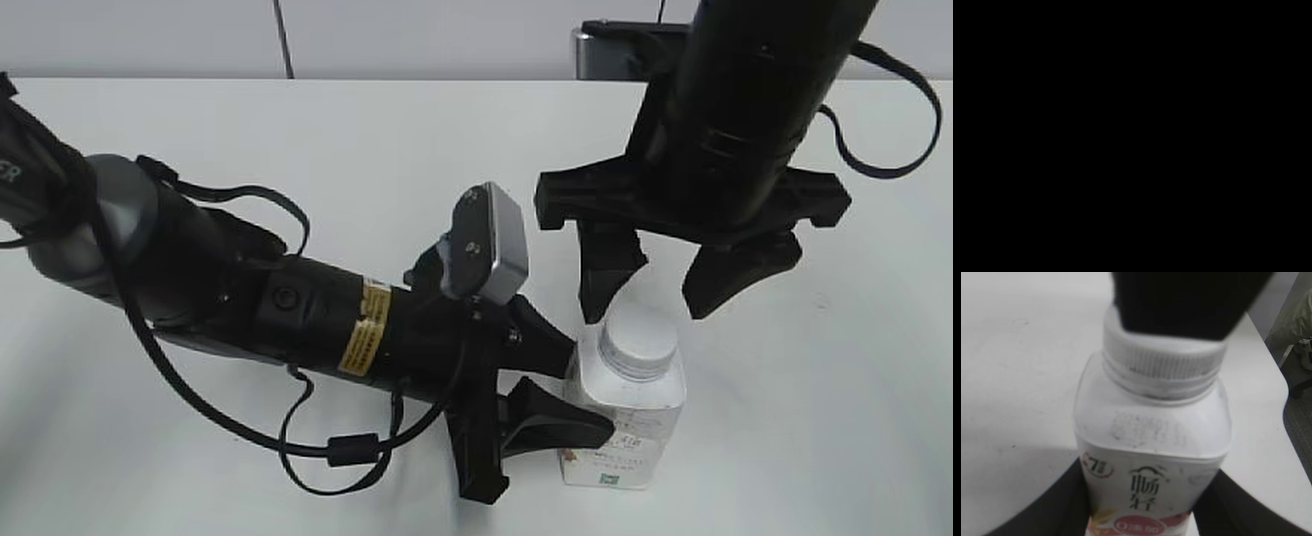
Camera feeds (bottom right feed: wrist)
How far is the bottle at (1153,437) from the fingertips, broken down into sideways, up-down and forward-back? Tell me briefly. -> Move 0.1 inches to the right, 1.4 inches up and 1.2 inches back.
How far is the cap at (1164,354) from the fingertips, broken down into sideways, up-down and forward-back? Tell me briefly. -> Move 0.2 inches to the right, 2.4 inches up and 1.2 inches back.
